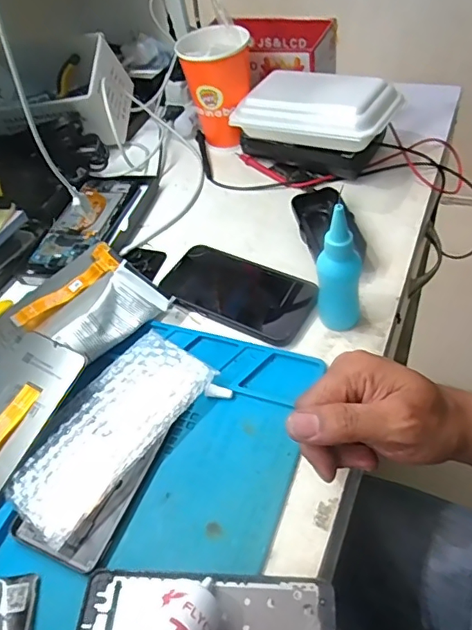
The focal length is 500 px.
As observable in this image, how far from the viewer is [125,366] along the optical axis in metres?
0.43

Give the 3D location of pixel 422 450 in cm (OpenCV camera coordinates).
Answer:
(11.3, 8.2, 30.4)

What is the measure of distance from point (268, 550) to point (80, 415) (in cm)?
17.8

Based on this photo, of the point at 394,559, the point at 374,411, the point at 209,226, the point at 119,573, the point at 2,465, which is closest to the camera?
the point at 374,411

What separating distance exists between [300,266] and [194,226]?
15.1 cm

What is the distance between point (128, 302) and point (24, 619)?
0.849ft

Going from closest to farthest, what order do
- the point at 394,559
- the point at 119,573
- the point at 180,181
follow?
the point at 119,573 < the point at 394,559 < the point at 180,181

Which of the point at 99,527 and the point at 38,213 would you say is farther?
the point at 38,213

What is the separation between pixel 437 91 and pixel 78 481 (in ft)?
2.12

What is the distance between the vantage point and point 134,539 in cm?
34.9

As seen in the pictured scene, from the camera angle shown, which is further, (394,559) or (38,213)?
(38,213)

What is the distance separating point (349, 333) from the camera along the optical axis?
1.445ft

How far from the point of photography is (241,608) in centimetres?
30.9

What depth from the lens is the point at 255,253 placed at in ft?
1.72

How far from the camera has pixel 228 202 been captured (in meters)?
0.59

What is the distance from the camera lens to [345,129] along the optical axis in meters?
0.51

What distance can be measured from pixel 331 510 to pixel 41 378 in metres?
0.25

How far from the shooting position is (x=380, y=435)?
0.971 feet

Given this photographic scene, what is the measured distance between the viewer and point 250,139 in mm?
601

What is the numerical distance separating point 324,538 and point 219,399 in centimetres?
13.4

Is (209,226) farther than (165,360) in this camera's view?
Yes

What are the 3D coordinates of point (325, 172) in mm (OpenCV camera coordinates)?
(105, -166, 583)

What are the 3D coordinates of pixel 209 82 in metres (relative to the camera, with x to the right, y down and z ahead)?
(-0.031, -0.271, 0.583)
